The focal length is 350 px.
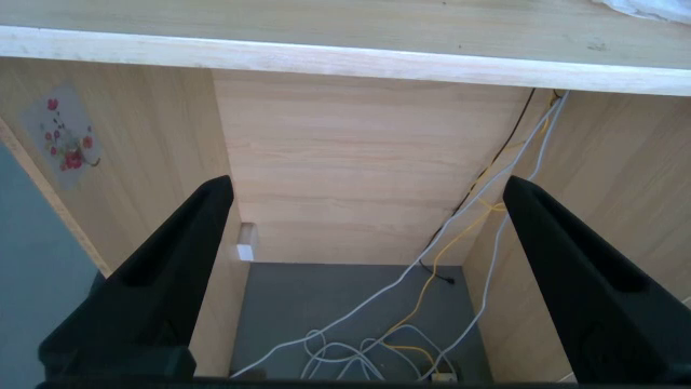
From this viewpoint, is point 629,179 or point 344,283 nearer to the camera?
point 629,179

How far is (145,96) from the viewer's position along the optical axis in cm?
42.3

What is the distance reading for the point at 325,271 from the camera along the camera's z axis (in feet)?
3.648

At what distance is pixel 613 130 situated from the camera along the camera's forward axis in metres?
0.597

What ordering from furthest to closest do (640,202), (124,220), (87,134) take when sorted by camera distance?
(640,202) → (124,220) → (87,134)

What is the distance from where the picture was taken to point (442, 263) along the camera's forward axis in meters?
1.162

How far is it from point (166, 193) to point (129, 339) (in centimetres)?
46.9

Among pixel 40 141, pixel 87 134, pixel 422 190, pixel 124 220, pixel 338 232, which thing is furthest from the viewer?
pixel 338 232

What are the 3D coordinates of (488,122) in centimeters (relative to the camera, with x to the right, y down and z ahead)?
(31.5, -18.2, 77.1)

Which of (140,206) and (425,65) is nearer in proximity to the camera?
(425,65)

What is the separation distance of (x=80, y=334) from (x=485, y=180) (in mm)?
917

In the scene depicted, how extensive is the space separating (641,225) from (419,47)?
549 millimetres

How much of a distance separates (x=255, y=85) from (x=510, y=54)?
1.784ft

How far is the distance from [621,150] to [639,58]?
1.423 ft

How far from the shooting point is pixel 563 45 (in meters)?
0.239

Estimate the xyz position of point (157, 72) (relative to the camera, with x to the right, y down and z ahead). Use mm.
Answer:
(-235, -169, 449)

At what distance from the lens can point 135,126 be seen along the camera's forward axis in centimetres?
40.3

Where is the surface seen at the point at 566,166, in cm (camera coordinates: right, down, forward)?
(44.2, -7.9, 70.4)

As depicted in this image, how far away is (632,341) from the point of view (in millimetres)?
74

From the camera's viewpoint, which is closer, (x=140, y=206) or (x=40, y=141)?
(x=40, y=141)

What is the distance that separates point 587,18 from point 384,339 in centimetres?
90.5

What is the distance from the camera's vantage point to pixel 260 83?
674mm

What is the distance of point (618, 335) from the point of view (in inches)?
3.08
